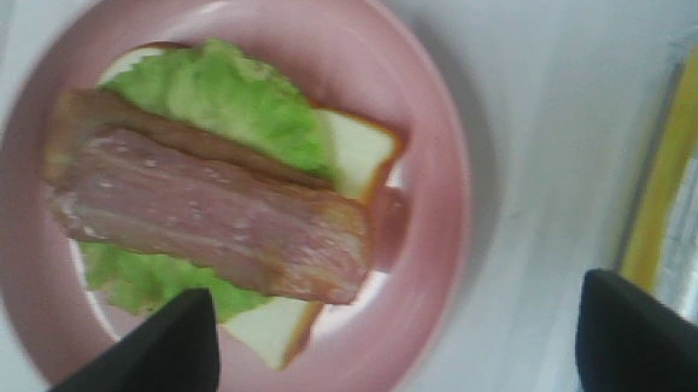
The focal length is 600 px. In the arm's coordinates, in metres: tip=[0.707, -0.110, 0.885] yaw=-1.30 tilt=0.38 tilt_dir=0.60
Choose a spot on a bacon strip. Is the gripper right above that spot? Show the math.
Bacon strip: at (274, 237)
Going straight down, the gripper lands at: (418, 240)
Error right in the image ≈ -0.054 m
Error up in the image ≈ 0.003 m
Image right, in the arm's axes = (cos(yaw), sin(yaw)) = (cos(-1.30), sin(-1.30)) = (0.267, -0.964)
Image up, in the arm's axes = (-sin(yaw), cos(yaw)) = (0.964, 0.267)
Move = error right × image right + error up × image up = -0.054 × (0.267, -0.964) + 0.003 × (0.964, 0.267) = (-0.012, 0.053) m
New position = tip + move = (0.707, -0.110) + (-0.012, 0.053) = (0.695, -0.057) m
Length of the move = √((-0.012)² + 0.053²) = 0.054 m
Lined up (within 0.02 m)? 0.054 ≥ 0.02, so no
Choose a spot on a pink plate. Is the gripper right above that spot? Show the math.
Pink plate: at (293, 13)
Going straight down, the gripper lands at: (418, 240)
Error right in the image ≈ -0.054 m
Error up in the image ≈ 0.094 m
Image right, in the arm's axes = (cos(yaw), sin(yaw)) = (cos(-1.30), sin(-1.30)) = (0.267, -0.964)
Image up, in the arm's axes = (-sin(yaw), cos(yaw)) = (0.964, 0.267)
Move = error right × image right + error up × image up = -0.054 × (0.267, -0.964) + 0.094 × (0.964, 0.267) = (0.076, 0.077) m
New position = tip + move = (0.707, -0.110) + (0.076, 0.077) = (0.783, -0.033) m
Length of the move = √(0.076² + 0.077²) = 0.108 m
Lined up (within 0.02 m)? 0.108 ≥ 0.02, so no
